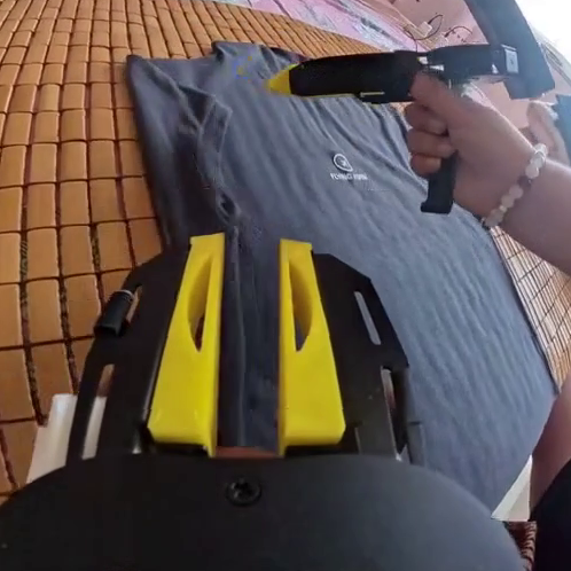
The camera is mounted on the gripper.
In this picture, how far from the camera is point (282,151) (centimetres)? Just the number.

36.0

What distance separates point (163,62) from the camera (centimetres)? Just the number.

32.2

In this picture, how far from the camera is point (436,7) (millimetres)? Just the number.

1542

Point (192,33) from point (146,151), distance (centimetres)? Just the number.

31.3

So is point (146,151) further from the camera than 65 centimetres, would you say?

No

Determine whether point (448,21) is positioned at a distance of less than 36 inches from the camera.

No

